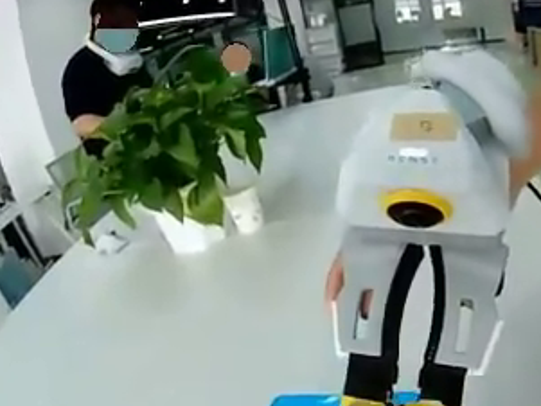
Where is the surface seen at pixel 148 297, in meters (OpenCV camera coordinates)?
(-0.215, 0.150, 0.611)

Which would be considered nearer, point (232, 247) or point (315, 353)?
point (315, 353)

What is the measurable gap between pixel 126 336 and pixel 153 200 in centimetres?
20.6

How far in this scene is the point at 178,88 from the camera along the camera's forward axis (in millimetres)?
606

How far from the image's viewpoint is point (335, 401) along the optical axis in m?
0.262

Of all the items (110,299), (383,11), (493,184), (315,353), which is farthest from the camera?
(383,11)

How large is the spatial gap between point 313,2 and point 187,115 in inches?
224.67

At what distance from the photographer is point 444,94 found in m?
0.140

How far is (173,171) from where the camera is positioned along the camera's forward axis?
58.8 cm

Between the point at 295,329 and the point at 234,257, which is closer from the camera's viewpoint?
the point at 295,329

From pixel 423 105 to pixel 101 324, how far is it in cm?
62.1

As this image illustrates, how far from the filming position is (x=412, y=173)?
0.128 m

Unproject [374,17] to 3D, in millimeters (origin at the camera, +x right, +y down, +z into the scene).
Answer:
(1385, -2855, 5131)

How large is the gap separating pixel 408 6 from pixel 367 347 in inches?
232.51

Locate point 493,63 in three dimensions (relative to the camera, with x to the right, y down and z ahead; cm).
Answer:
(8.8, -6.2, 13.2)

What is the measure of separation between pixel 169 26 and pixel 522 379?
6.082 meters

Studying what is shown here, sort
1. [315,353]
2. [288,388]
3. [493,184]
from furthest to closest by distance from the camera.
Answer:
[315,353] > [288,388] > [493,184]

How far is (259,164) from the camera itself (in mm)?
687

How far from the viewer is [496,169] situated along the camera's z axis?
0.133m

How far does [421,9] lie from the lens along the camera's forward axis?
4831 millimetres

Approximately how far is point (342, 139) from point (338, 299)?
0.921 metres

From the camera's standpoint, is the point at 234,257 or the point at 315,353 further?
the point at 234,257

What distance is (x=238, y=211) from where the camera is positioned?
2.220 ft
